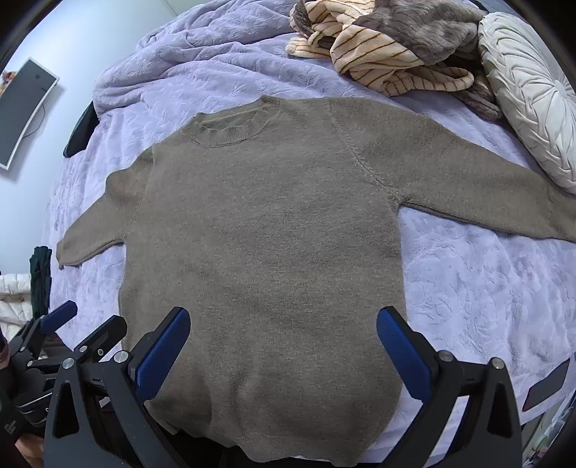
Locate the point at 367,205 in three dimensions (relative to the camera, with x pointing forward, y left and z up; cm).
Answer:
(23.3, -9.7, 4.5)

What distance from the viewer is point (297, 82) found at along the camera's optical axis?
0.978 feet

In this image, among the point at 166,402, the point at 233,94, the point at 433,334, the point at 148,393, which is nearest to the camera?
the point at 148,393

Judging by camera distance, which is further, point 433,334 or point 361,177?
point 361,177

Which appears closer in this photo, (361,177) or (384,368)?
(384,368)

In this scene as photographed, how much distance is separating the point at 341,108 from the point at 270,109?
0.105 meters

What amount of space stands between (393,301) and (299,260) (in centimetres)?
11.0

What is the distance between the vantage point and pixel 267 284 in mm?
235

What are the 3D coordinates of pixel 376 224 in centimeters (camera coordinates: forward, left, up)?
(22.7, -10.4, 2.2)

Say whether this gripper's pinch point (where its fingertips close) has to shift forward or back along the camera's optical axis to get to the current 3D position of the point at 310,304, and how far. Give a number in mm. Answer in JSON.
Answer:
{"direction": "forward", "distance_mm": 93}

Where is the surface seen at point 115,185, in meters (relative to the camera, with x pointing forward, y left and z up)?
(0.317, 0.314, 0.111)

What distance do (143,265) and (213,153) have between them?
0.193 metres

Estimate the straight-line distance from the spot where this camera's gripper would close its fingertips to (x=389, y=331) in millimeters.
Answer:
63

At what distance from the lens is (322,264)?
9.08 inches

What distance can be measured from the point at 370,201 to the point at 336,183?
0.046 meters

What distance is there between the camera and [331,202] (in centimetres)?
24.2

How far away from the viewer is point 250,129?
28.8cm

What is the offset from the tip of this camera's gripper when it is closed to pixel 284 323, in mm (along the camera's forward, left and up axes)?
(93, -2, -46)

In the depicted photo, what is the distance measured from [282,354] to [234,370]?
0.058 metres

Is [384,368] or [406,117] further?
[406,117]

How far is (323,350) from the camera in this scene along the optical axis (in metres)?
0.206

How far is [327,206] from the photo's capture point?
242mm

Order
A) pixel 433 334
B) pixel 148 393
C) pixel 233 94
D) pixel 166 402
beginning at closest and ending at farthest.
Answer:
pixel 148 393, pixel 433 334, pixel 166 402, pixel 233 94

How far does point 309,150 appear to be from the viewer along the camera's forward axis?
0.855 ft

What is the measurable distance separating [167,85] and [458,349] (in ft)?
2.432

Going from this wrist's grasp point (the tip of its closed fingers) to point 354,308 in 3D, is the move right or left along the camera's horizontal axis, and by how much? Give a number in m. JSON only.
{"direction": "right", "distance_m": 0.073}

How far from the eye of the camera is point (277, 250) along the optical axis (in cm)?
24.0
